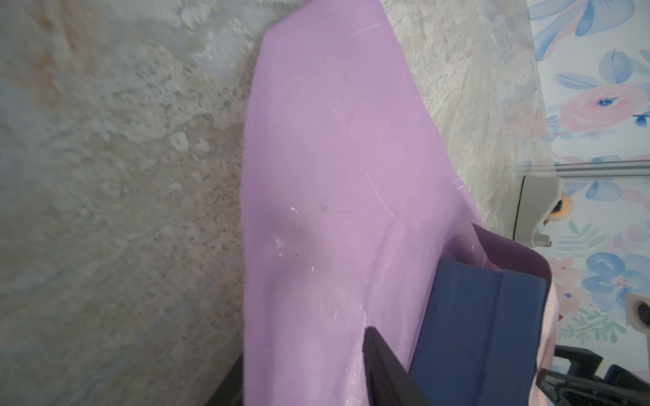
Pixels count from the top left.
- Note to self: check how much farther point <477, 165> is from the camera than point <403, 377>. Answer in a sentence.
- How much farther point <477, 165> is than point <403, 377> from the camera: 19.9 centimetres.
- Note to self: check how much farther point <314, 69> is from the camera than point <140, 329>. Answer in a sentence.
- How much farther point <314, 69> is than point <140, 329> from the camera: 2.6 centimetres.
- What is the distance between point <140, 329> and point <164, 373>, measured point to point? Answer in a sentence.
- The distance separating point <140, 329> and point <164, 373> is roughly 1.9 centimetres.
- Give me the range from the camera to point <282, 206>. Answer in a sentence.
- The distance from the camera to point <282, 206> is 10.6 centimetres.
- How much distance separates the camera from point <164, 373>? Answer in a sentence.
- The camera depth at point <164, 373> is 8.4 centimetres.
- Point <403, 377> from point <282, 206>, distance? Answer in a sentence.
- The real-world distance between point <403, 377> and point <282, 206> is approximately 7.4 centimetres.
- Along the viewing direction, how far away is point <189, 302>? Answer in a sentence.
- Point <189, 302> sits 8.8 centimetres from the camera.
